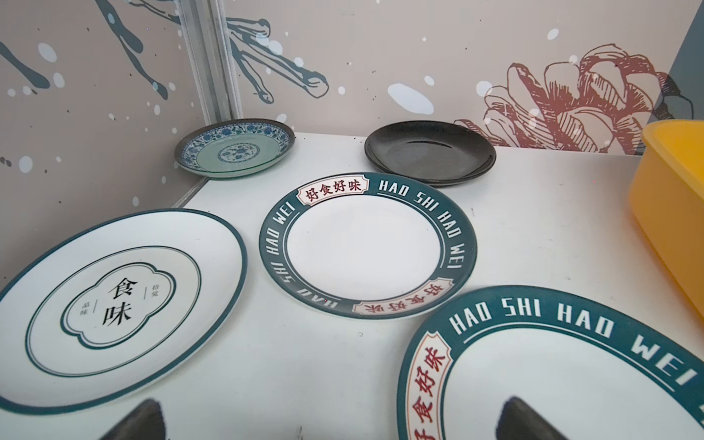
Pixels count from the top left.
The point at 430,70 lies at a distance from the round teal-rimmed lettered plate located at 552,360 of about 340 millimeters.
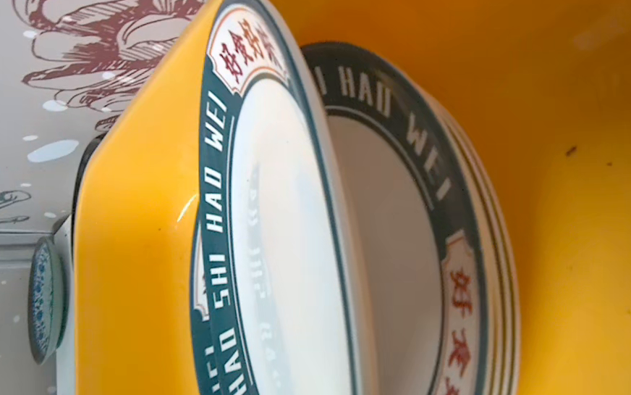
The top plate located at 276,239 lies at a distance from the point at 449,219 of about 81 millimeters.
